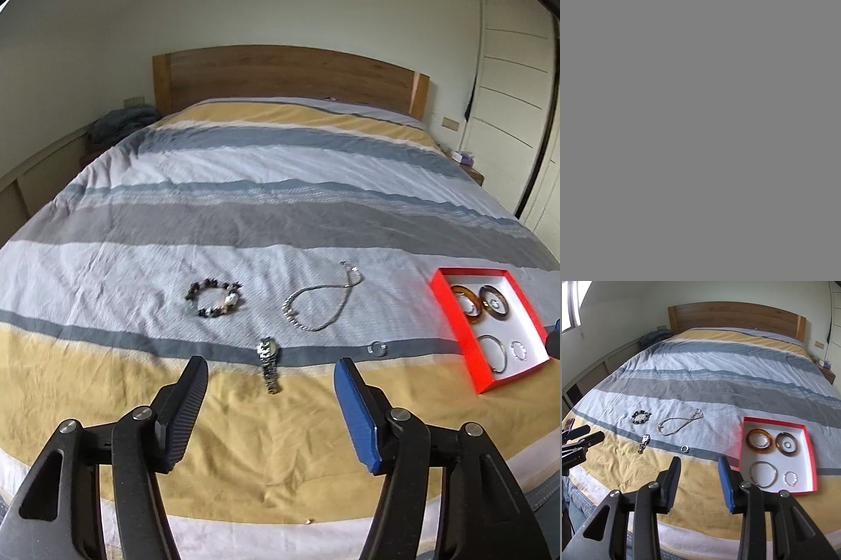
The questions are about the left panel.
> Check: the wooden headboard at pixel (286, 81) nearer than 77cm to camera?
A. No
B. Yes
A
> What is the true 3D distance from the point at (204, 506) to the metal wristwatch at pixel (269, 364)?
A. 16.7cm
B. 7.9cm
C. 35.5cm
A
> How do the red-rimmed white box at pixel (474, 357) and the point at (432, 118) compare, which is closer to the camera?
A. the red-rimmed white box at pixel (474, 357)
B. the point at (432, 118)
A
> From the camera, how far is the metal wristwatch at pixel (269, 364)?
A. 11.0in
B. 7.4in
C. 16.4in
A
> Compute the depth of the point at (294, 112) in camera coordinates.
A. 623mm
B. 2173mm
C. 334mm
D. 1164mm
D
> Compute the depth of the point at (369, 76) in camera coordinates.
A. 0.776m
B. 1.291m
B
